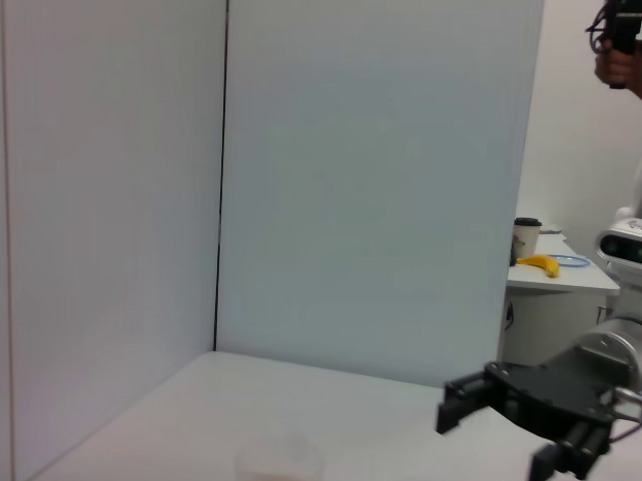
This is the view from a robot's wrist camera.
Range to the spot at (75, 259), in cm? 59.8 centimeters
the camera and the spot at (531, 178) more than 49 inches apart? yep
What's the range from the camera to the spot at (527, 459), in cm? 67.4 centimeters
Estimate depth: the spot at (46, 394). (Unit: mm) 578 millimeters
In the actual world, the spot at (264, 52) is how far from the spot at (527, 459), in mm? 600 millimeters
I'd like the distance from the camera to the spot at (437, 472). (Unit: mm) 637 millimeters
